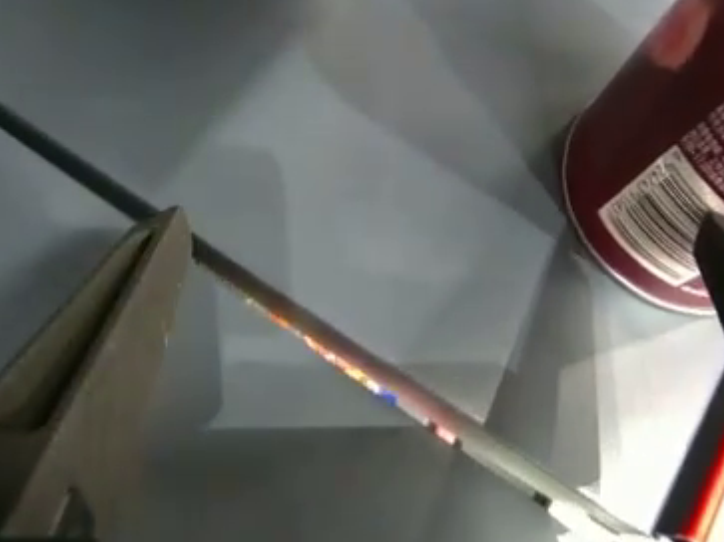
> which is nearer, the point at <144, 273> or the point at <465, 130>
The nearer one is the point at <144, 273>.
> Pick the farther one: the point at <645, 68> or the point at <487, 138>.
The point at <487, 138> sits farther back.
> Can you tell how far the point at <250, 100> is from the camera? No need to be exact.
The point at <250, 100> sits about 17 centimetres away.
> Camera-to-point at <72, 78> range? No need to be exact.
The depth is 17 centimetres.
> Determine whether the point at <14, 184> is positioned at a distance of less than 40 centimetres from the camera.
Yes
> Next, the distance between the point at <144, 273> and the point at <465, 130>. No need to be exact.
It comes to 10 centimetres.
